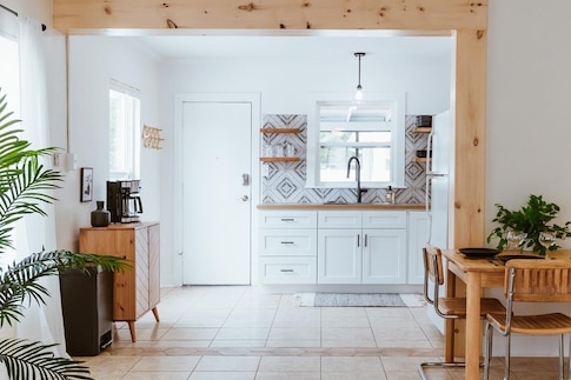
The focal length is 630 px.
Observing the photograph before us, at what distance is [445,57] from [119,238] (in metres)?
3.84

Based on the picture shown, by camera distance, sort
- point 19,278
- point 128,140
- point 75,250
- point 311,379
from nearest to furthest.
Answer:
point 19,278 < point 311,379 < point 75,250 < point 128,140

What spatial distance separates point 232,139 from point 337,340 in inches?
114

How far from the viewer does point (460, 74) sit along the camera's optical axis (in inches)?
159

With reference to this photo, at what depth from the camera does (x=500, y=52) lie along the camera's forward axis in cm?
407

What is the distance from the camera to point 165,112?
22.0 ft

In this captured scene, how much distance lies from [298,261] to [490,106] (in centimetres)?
290

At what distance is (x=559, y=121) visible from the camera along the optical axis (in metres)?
4.08

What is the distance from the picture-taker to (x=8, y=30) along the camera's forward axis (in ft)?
11.7

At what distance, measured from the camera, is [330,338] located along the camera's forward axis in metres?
4.63

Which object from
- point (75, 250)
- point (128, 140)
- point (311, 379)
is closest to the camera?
point (311, 379)

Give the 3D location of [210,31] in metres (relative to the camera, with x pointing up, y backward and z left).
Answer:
(1.04, -4.13, 0.49)

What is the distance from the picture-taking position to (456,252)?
397 centimetres

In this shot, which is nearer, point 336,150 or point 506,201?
point 506,201

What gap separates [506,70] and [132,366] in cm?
306

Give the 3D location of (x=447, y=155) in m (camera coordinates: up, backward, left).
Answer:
(0.24, -4.40, -1.15)

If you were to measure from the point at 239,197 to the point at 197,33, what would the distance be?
2797 millimetres

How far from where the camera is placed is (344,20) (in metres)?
4.03

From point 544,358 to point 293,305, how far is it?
2.38 metres

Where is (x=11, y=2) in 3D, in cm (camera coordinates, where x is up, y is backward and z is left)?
(105, -360, 154)

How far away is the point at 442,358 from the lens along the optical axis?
4097 millimetres

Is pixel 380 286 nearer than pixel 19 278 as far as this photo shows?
No

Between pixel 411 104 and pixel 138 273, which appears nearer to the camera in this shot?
pixel 138 273
